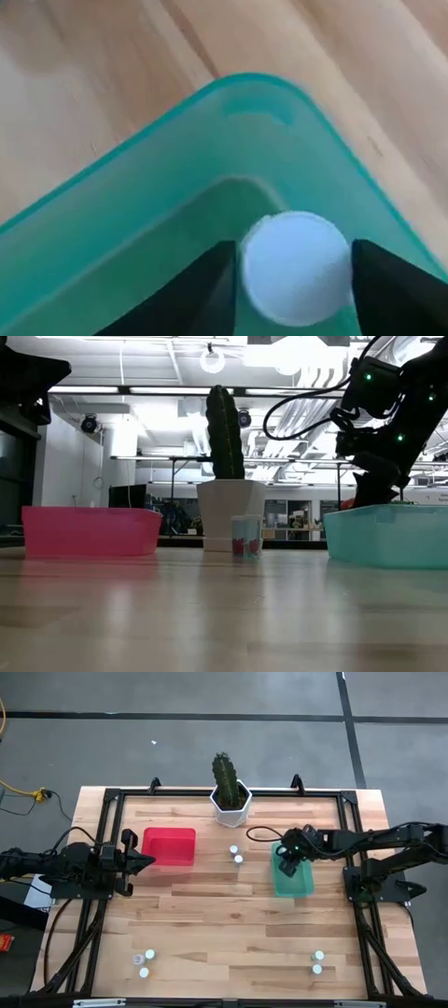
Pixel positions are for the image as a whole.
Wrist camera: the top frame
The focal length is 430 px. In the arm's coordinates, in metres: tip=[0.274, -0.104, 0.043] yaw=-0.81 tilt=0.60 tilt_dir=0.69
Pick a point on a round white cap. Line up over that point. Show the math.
Round white cap: at (295, 270)
Where the gripper would land: (301, 257)
Offset right in the image: about -0.003 m
Offset up in the image: about -0.004 m
Image right, in the arm's axes = (cos(yaw), sin(yaw)) = (cos(-0.81), sin(-0.81)) = (0.689, -0.724)
Image up, in the arm's axes = (-sin(yaw), cos(yaw)) = (0.724, 0.689)
Move = offset right * image right + offset up * image up = -0.003 * (0.689, -0.724) + (-0.004) * (0.724, 0.689) = (-0.005, -0.001) m
Target = tip + move = (0.274, -0.104) + (-0.005, -0.001) = (0.269, -0.105) m
Distance to move = sqrt((-0.005)^2 + (-0.001)^2) = 0.005 m
Lined up before moving (within 0.02 m)? 0.005 < 0.02, so yes
